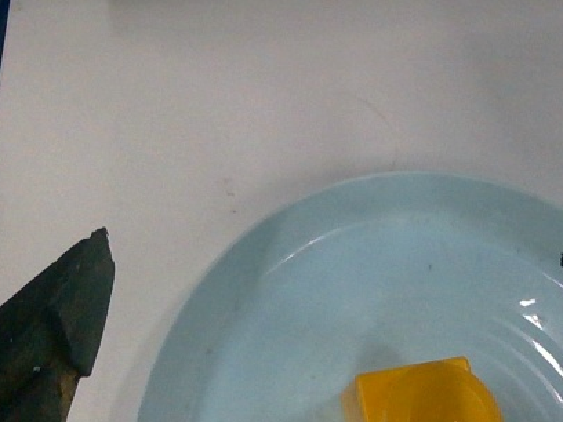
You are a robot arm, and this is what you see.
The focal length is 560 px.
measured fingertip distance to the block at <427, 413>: 5.2 centimeters
